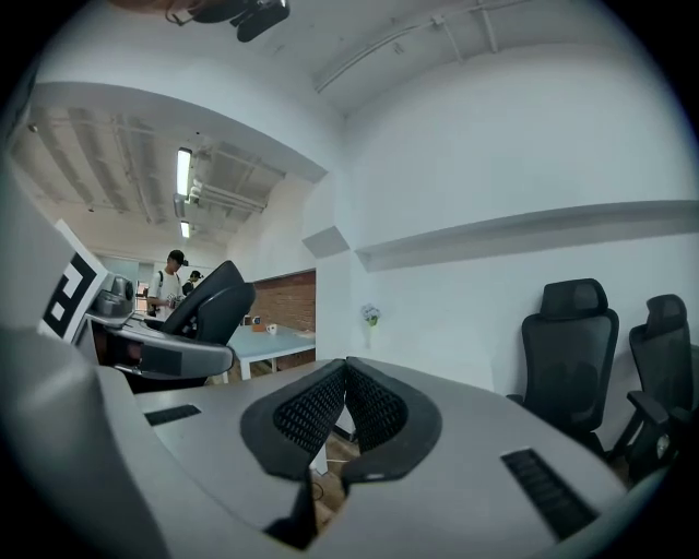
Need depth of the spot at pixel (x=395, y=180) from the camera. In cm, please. 97.9 cm.
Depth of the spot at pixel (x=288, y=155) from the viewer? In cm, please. 98.3 cm.
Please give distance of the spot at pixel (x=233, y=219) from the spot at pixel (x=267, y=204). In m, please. 1.659 m.
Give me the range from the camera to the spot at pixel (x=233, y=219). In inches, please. 135.9 in.
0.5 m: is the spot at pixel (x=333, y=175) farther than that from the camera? Yes.
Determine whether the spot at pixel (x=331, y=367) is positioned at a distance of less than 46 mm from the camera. No.
